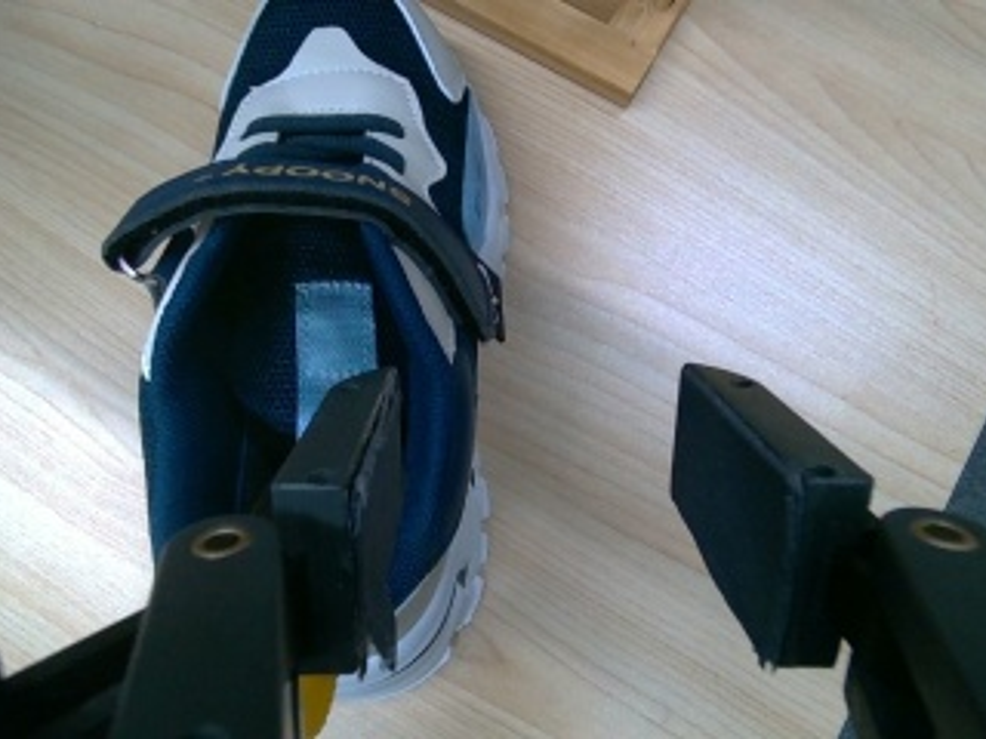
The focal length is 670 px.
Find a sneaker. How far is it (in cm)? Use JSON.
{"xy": [318, 244], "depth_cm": 17.9}
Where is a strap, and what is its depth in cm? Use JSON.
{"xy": [226, 189], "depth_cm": 13.5}
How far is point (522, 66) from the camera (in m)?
0.248
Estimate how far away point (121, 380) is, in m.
0.227
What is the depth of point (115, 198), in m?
0.238
